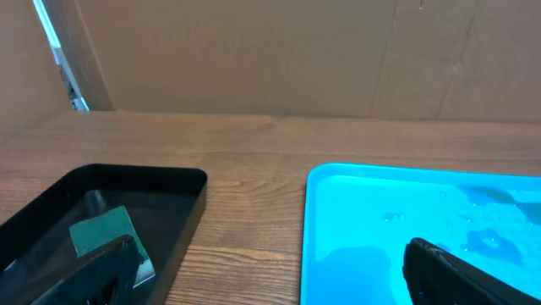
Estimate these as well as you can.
In the gripper's forward direction, the gap from the tips to the green sponge measures 5.7 inches.
Relative to my fingers, the green sponge is on my left.
